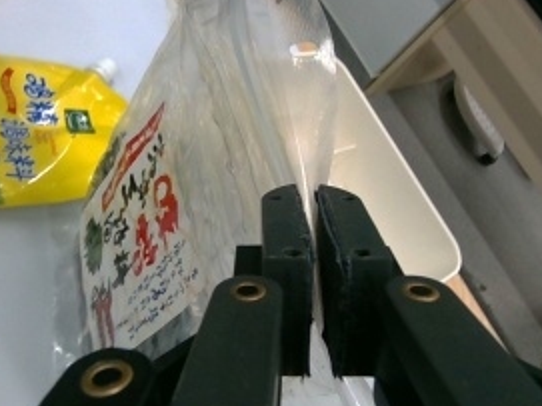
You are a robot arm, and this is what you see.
Question: Pixel (41, 185) is how far from the camera, in inches?
Answer: 11.9 inches

Question: am i right that pixel (537, 357) is further from camera than pixel (485, 191)
Reply YES or NO.
Answer: NO

Question: Determine whether pixel (47, 139) is positioned farther from the camera than pixel (403, 221). Reply YES or NO.
Answer: NO

